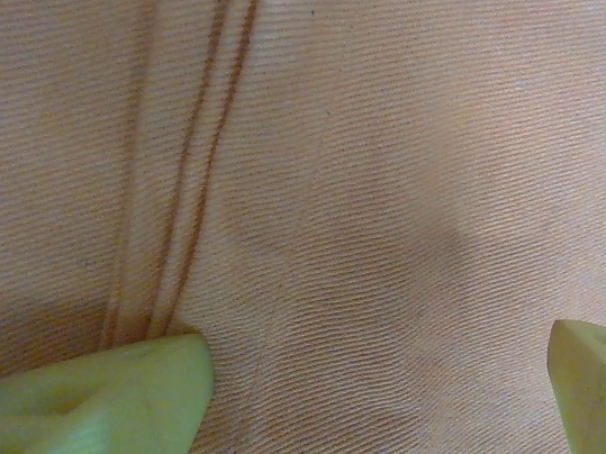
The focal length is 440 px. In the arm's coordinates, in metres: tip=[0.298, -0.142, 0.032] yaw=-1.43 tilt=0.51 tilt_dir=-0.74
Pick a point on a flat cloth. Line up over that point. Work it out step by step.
Flat cloth: at (394, 139)
Spot straight below the gripper: (348, 318)
Offset right in the image: about 0.014 m
Offset up in the image: about 0.043 m
Image right, in the arm's axes = (cos(yaw), sin(yaw)) = (cos(-1.43), sin(-1.43)) = (0.140, -0.990)
Image up, in the arm's axes = (-sin(yaw), cos(yaw)) = (0.990, 0.140)
Move = offset right * image right + offset up * image up = 0.014 * (0.140, -0.990) + 0.043 * (0.990, 0.140) = (0.045, -0.008) m
Target = tip + move = (0.298, -0.142) + (0.045, -0.008) = (0.343, -0.150) m
Length of the move = sqrt(0.045^2 + (-0.008)^2) = 0.046 m
Lined up before the move (within 0.02 m)? 0.046 >= 0.02, so no
